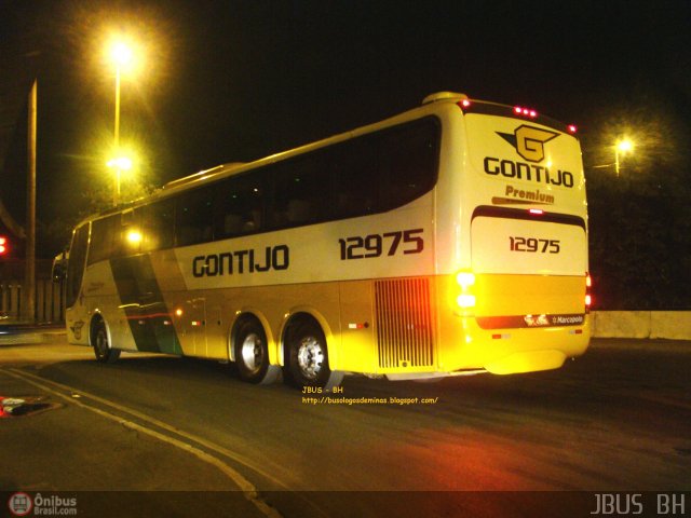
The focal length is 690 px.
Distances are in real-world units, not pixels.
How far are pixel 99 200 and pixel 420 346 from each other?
25245mm

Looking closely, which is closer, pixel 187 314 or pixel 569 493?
pixel 569 493

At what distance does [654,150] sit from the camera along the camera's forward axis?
25641mm

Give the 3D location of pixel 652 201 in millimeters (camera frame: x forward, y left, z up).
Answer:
(25281, -11186, 2103)

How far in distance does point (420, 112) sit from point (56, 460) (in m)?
5.56

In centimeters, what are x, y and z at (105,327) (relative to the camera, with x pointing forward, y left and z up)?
(1588, 550, -157)

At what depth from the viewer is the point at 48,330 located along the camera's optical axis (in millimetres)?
26906

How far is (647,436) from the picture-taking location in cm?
708

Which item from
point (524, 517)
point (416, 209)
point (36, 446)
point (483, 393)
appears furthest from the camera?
point (483, 393)

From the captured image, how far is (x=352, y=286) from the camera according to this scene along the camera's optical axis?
9.22m

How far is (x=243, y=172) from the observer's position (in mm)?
11688

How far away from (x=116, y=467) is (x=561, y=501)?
3819 millimetres

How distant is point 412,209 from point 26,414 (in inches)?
217

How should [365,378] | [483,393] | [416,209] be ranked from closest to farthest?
[416,209]
[483,393]
[365,378]

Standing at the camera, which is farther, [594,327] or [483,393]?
[594,327]

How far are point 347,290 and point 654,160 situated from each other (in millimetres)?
20273

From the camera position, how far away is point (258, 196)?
11.1 metres

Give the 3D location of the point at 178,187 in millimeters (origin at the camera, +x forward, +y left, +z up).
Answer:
(13492, 3242, 1395)

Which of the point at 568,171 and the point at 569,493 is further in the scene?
the point at 568,171

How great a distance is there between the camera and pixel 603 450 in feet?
21.5

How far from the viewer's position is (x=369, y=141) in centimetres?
919

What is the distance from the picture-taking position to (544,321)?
29.4 feet

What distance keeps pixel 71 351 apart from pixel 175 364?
6066 mm
